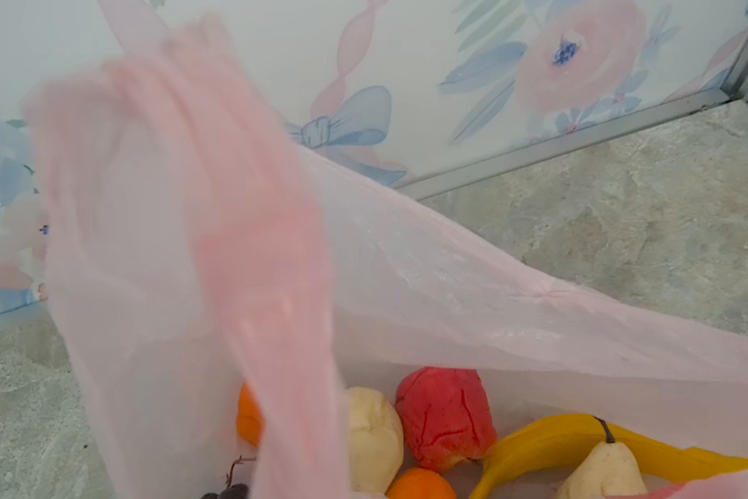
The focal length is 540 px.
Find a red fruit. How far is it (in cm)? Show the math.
Position in the image: (441, 399)
Endpoints: (403, 429), (487, 401)
Apparent span = √((487 - 403)² + (429 - 401)²) = 89 px
Physical span ≈ 6.0 cm
Distance = focal length · physical span / apparent span = 540 · 6.0 / 89 = 36.4 cm
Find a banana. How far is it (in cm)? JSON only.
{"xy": [554, 443], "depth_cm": 37.1}
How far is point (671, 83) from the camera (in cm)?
61.2
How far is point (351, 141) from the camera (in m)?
0.506
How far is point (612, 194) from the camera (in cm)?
53.3
